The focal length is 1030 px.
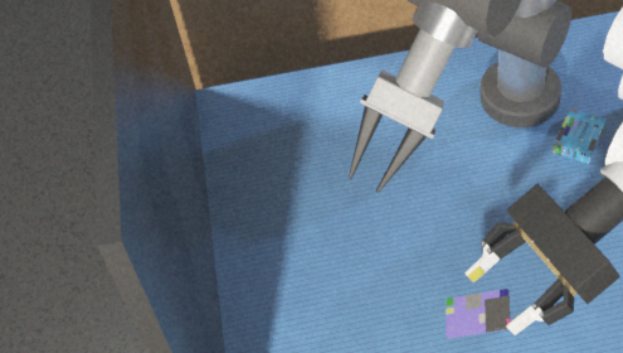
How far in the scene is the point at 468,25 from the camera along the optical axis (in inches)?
46.45

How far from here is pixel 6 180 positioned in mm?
2814

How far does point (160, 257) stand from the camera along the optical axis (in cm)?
105.1

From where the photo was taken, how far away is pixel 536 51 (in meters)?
1.51

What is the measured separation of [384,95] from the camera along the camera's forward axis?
1.24 m

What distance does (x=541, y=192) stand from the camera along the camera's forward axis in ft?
4.26

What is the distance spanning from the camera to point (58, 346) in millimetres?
2481

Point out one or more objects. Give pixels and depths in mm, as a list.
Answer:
- card (477, 313): 1297 mm
- box (579, 135): 1604 mm

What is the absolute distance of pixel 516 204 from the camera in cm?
131.0

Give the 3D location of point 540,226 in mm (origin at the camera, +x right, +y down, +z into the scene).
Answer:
(287, 63, 1278)

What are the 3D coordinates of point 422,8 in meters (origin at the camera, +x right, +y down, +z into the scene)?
(0.129, -0.196, 1.196)
